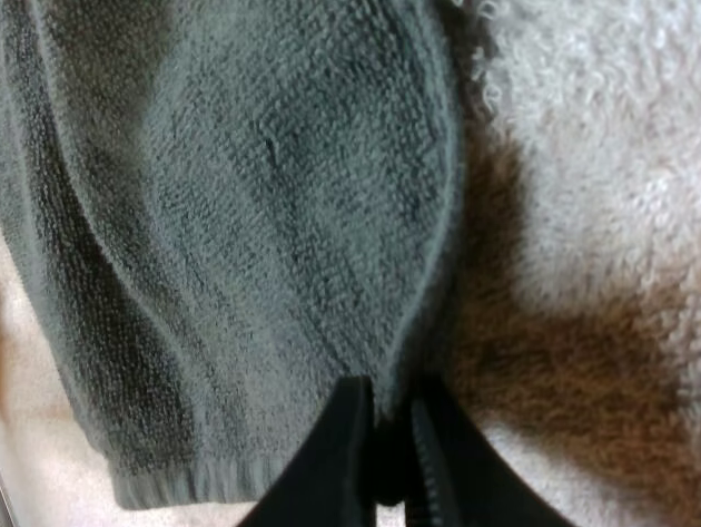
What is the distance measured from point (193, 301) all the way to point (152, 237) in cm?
2.2

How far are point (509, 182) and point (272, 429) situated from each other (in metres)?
0.096

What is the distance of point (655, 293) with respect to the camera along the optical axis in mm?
102

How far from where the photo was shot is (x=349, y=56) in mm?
117

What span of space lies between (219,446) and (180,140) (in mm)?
87

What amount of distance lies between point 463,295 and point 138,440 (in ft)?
0.460

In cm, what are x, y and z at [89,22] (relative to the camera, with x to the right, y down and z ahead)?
(-6.6, -6.1, 17.4)

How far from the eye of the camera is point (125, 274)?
20.0 centimetres

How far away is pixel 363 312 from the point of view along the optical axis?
133 millimetres

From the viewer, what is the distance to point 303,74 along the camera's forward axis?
12.5 centimetres

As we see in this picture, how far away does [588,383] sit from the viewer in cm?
11.4

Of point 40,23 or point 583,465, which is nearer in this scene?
point 583,465

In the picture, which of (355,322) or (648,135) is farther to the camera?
(355,322)

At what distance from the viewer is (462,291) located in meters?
0.114

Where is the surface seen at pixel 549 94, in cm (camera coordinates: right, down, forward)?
(3.1, -2.6, 10.7)

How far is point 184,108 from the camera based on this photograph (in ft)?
0.525

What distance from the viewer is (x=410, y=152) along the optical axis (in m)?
0.114

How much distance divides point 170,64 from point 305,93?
0.050 m

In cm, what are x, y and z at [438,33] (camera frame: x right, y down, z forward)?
(1.4, -3.5, 10.5)

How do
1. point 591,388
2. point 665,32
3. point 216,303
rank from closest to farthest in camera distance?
point 665,32 → point 591,388 → point 216,303

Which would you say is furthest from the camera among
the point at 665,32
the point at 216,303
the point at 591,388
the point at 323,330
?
the point at 216,303

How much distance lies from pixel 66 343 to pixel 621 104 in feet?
0.597

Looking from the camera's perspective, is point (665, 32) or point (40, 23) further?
point (40, 23)
